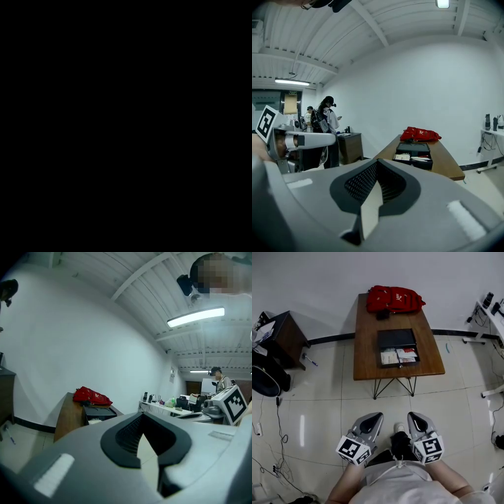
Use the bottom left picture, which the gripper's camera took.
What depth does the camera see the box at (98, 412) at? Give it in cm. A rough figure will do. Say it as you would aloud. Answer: Fifty-three centimetres
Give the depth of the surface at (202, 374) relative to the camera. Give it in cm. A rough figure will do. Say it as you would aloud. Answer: Three hundred seventeen centimetres
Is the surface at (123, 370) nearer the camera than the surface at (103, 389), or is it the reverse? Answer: The surface at (103, 389)
